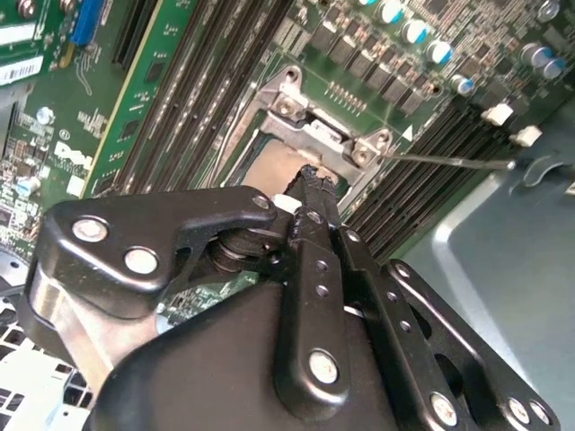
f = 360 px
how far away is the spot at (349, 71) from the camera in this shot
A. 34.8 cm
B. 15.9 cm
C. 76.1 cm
B. 15.9 cm
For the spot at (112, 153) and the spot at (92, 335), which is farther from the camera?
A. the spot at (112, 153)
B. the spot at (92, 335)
A. the spot at (112, 153)
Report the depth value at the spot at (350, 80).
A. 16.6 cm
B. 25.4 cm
A. 16.6 cm
